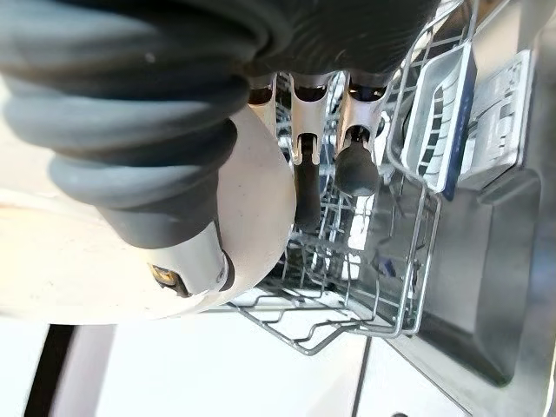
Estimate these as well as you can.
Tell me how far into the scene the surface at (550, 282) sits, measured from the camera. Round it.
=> 0.16 metres
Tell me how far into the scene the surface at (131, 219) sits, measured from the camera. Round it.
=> 0.06 metres
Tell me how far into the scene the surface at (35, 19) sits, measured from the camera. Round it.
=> 0.04 metres
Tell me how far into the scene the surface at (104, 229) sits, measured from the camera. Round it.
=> 0.08 metres
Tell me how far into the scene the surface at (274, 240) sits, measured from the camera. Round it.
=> 0.13 metres
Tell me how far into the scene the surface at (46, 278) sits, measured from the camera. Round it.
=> 0.10 metres
